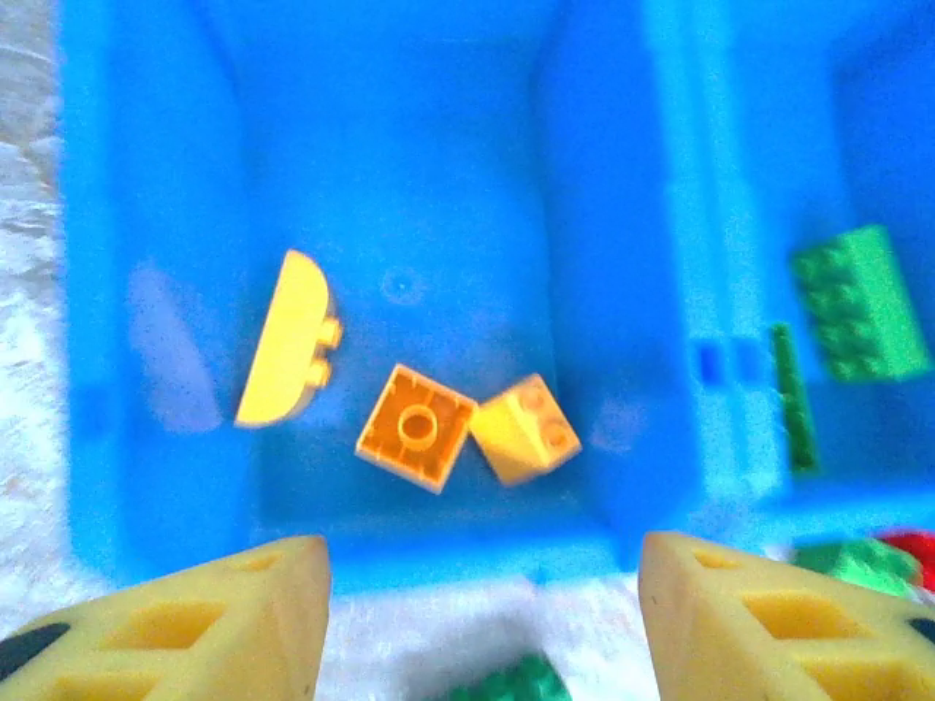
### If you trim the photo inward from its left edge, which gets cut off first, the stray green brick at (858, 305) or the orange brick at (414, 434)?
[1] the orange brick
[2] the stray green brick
[1]

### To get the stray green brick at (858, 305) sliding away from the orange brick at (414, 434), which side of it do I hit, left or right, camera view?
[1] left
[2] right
[1]

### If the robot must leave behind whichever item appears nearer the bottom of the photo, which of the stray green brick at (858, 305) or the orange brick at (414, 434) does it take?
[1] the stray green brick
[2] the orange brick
[1]

